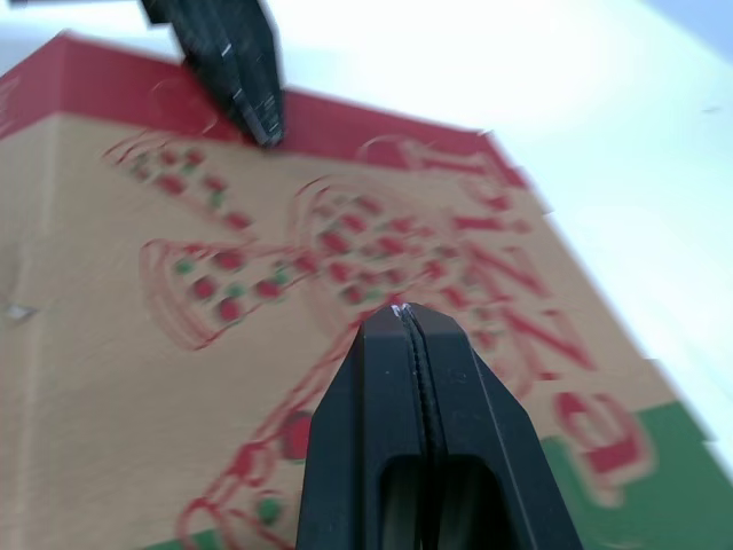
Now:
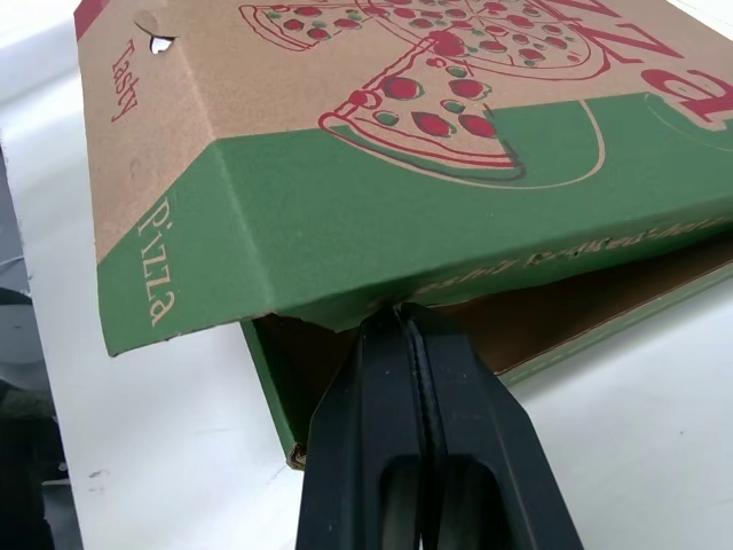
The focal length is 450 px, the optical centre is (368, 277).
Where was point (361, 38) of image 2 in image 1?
[277, 322]
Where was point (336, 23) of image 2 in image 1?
[256, 288]
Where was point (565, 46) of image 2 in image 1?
[492, 347]
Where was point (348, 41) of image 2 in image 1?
[260, 329]
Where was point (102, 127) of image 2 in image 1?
out of view
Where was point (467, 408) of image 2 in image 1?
on the gripper
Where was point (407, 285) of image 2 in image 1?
moved
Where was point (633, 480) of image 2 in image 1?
out of view
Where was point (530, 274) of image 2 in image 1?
out of view
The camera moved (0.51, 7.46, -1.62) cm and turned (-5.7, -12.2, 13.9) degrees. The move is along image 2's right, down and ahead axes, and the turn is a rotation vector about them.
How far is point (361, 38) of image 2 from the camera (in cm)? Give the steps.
In image 1: (277, 322)
Lens distortion: small
Without the rotation = (277, 322) rotated by (5.7, 12.2, -13.9) degrees = (381, 286)
Parallax in y = 286 - 38 = 248 px
Pixels from centre = 286 - 277 = 9 px
Depth = (focal length * move down - pixels from centre * move ahead) / parallax = (450 * 7.46 - 9 * (-1.62)) / 248 = (3357 - (-14.58)) / 248 = 3371.58 / 248 = 13.6 cm
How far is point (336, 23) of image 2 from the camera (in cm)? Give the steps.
In image 1: (256, 288)
Lens distortion: small
Without the rotation = (256, 288) rotated by (5.7, 12.2, -13.9) degrees = (354, 258)
Parallax in y = 258 - 23 = 235 px
Pixels from centre = 258 - 277 = -19 px
Depth = (focal length * move down - pixels from centre * move ahead) / parallax = (450 * 7.46 - (-19) * (-1.62)) / 235 = (3357 - 30.78) / 235 = 3326.22 / 235 = 14.2 cm
